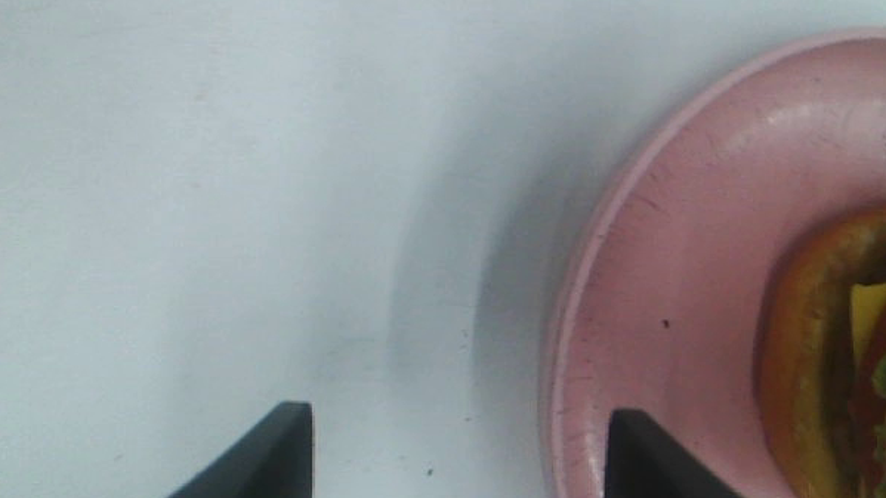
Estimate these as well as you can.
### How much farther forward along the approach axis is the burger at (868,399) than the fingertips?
51 millimetres

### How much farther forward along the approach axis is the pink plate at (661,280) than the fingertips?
84 millimetres

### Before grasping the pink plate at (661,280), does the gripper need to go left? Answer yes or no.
No

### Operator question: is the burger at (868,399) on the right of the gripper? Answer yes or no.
Yes

